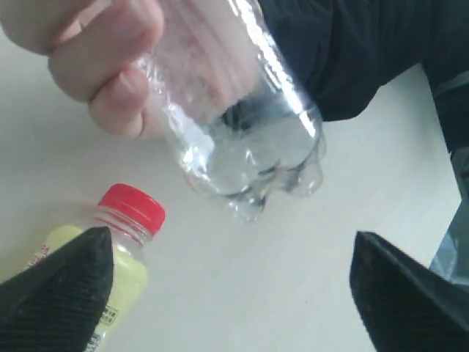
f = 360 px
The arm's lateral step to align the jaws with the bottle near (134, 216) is 6.2 centimetres to the left.
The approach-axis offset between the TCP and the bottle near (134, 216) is 9.4 centimetres.
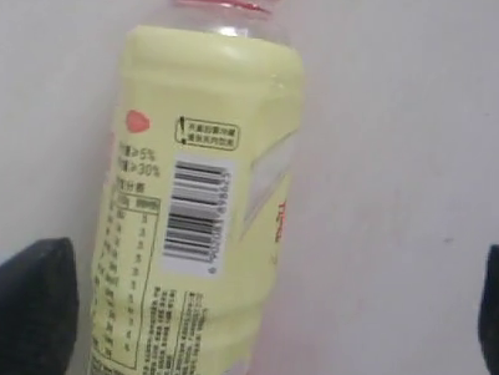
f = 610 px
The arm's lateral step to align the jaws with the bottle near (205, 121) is 2.3 centimetres to the left.
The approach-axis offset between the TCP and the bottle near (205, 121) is 6.5 centimetres.
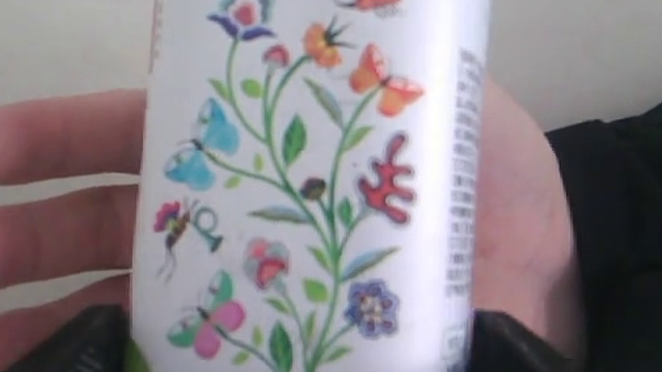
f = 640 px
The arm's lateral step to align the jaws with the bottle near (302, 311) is 0.1 centimetres to the left.
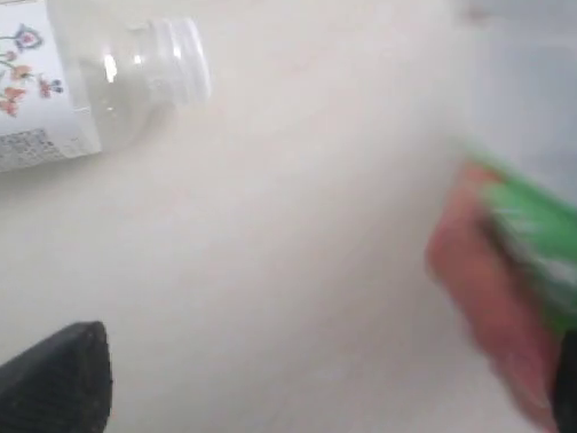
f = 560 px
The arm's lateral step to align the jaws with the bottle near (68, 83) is 10.5 centimetres to the left.
